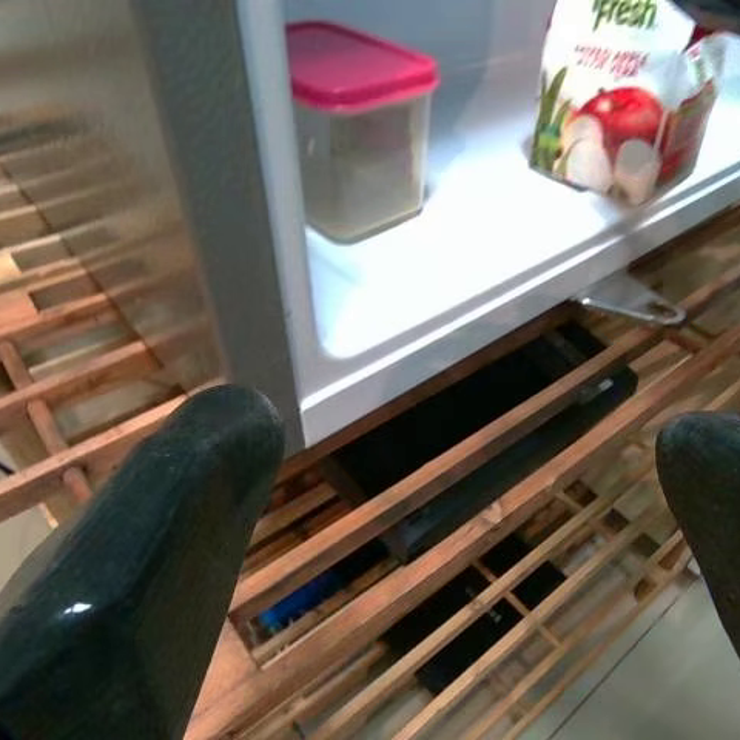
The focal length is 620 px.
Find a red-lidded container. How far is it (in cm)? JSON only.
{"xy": [363, 88], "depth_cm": 22.8}
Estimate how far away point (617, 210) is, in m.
0.30
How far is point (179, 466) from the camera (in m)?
0.07
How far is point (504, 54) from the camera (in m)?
0.43
